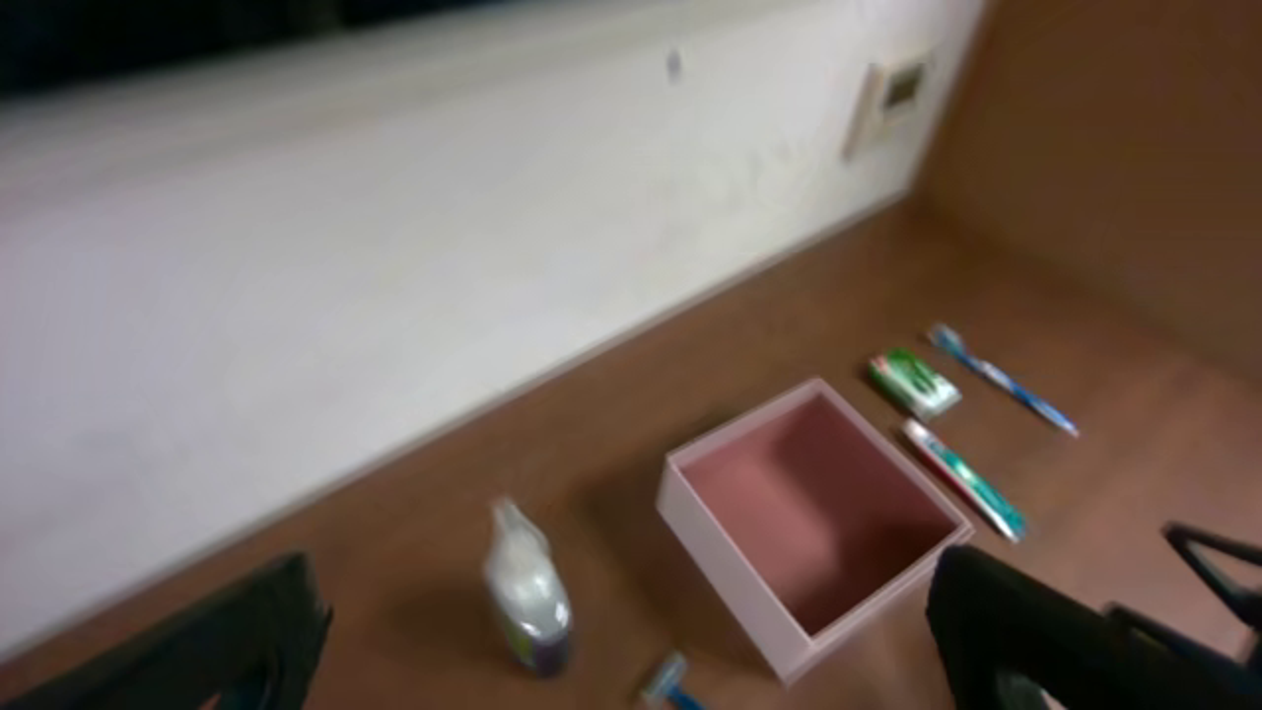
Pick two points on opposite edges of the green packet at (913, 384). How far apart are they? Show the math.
Real size ≈ 9.4 cm
Endpoints: (878, 357), (945, 409)
Apparent size = √((945 − 878)² + (409 − 357)²) = 85 px
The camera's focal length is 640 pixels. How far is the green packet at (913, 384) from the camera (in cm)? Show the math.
Distance from the camera = focal length × real size ÷ apparent size = 640 × 9.4 ÷ 85 = 70.8 cm
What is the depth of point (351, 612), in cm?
55.6
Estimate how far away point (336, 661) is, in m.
0.528
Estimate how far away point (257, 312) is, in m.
0.476
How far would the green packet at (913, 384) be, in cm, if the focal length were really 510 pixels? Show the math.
Distance from the camera = focal length × real size ÷ apparent size = 510 × 9.4 ÷ 85 = 56.4 cm
